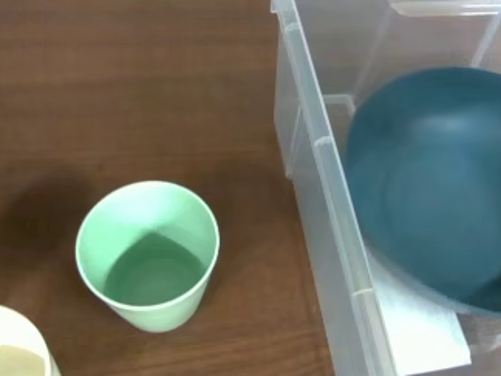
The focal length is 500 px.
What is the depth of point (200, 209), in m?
0.291
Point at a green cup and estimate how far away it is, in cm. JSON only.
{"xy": [147, 235], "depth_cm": 33.3}
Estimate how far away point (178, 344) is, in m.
0.335
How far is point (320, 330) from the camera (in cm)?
34.7
